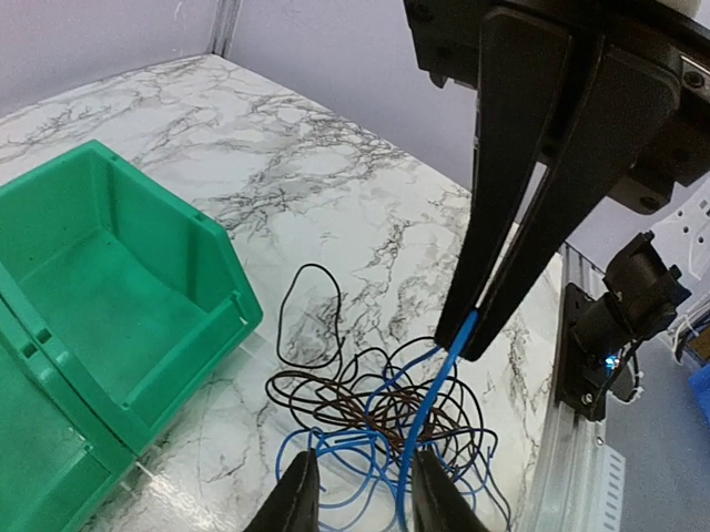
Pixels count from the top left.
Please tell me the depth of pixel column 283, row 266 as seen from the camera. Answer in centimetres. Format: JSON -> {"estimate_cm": 30.8}
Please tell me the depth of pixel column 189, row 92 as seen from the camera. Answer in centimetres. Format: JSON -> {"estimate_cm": 45.3}
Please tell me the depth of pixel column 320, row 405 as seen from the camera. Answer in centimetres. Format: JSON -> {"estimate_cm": 23.8}
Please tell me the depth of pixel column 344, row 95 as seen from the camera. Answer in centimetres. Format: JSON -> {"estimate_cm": 58.6}
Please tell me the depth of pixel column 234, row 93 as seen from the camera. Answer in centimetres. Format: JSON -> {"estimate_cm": 48.8}
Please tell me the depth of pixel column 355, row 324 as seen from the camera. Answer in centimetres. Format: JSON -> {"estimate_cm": 29.5}
